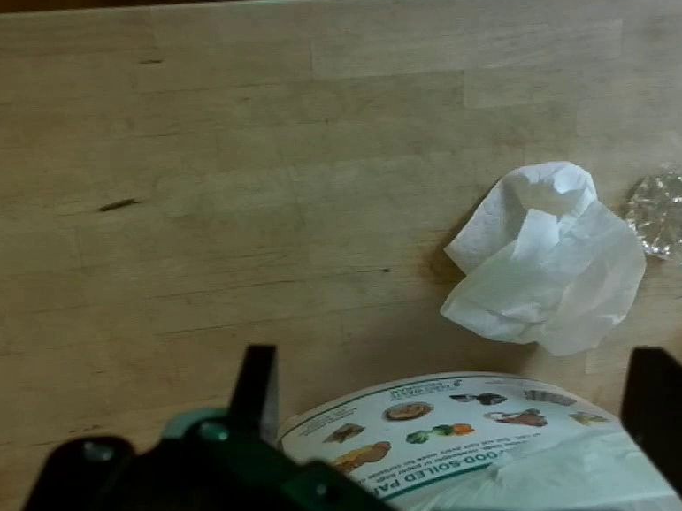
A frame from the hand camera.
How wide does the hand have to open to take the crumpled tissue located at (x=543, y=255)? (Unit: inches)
Approximately 4.4 in
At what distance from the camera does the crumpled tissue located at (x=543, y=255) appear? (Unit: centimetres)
Approximately 38.1 cm
